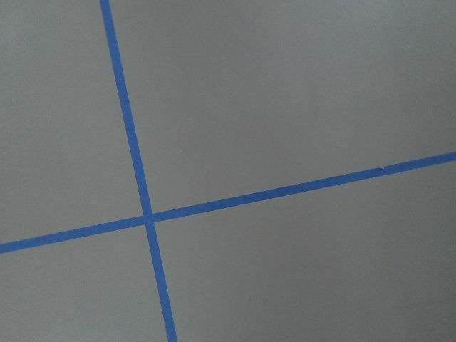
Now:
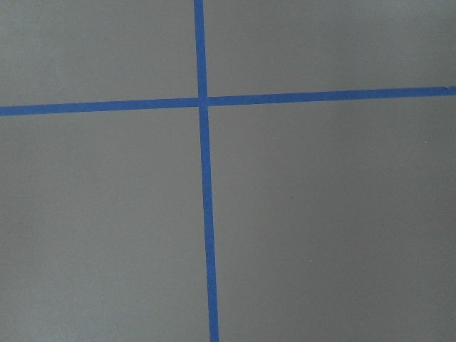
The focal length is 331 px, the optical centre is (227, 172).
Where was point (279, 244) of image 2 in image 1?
out of view
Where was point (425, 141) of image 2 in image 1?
[369, 222]
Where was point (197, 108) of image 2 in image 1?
[143, 226]
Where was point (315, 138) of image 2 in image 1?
[265, 237]
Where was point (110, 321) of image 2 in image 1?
out of view
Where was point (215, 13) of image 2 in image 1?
[148, 130]
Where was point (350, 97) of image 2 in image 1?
[291, 192]
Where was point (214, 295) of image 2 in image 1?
out of view
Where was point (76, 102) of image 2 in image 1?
[19, 239]
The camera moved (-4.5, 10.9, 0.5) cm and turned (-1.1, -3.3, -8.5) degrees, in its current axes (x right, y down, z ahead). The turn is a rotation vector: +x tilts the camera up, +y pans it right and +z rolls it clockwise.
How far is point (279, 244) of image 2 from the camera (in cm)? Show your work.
Match in image 1: out of view, so can't triangulate
Depth ≈ 36.4 cm
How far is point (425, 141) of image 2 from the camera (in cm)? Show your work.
Match in image 1: (369, 222)
Lens distortion: small
With the camera's turn undone = (369, 222) rotated by (1.1, 3.3, 8.5) degrees = (383, 239)
Disparity in y = 239 − 141 = 98 px
Pixels from centre = 239 − 172 = 67 px
Depth = (focal length × move down − pixels from centre × move ahead) / disparity = (331 × 10.9 − 67 × 0.5) / 98 = (3607.9 − 33.5) / 98 = 3574.4 / 98 = 36.5 cm
